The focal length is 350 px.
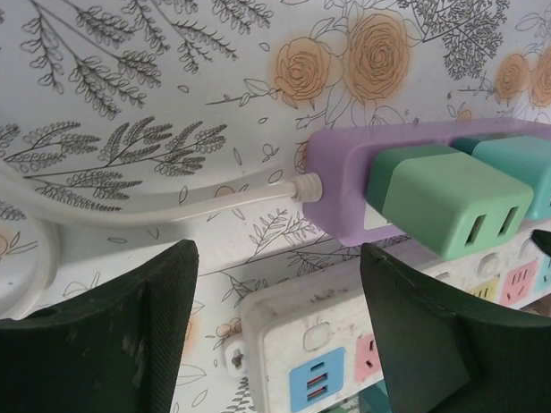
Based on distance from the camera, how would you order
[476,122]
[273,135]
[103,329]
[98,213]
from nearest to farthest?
[103,329], [98,213], [273,135], [476,122]

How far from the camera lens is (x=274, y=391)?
17.6cm

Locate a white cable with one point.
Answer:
(175, 213)

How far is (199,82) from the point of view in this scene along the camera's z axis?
0.450 ft

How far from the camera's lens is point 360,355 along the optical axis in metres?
0.20

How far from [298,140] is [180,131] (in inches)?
2.17

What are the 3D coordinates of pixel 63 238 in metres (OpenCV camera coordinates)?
(-0.083, 0.012, 0.136)

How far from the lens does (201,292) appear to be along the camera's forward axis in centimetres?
17.3

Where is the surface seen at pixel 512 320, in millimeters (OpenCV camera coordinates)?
(45, 22, 66)

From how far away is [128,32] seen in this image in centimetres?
12.1

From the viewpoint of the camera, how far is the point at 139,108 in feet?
0.43

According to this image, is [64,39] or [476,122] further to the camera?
[476,122]

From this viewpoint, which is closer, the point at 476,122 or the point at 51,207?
the point at 51,207

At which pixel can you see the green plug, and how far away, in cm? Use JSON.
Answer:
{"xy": [448, 199], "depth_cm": 11.5}

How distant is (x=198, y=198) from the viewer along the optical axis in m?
0.15

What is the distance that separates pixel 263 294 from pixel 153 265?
8.0 centimetres

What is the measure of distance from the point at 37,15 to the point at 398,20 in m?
0.15

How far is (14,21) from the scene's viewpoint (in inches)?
4.22

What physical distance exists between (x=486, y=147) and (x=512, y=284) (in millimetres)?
150
